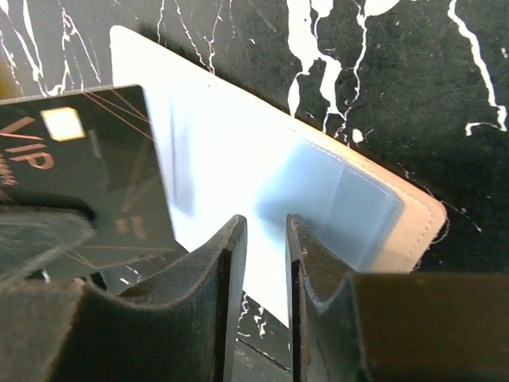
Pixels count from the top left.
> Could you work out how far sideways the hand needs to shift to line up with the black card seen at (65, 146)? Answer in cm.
Left by 6.4 cm
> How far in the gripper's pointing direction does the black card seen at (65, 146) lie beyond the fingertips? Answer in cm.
0.6 cm
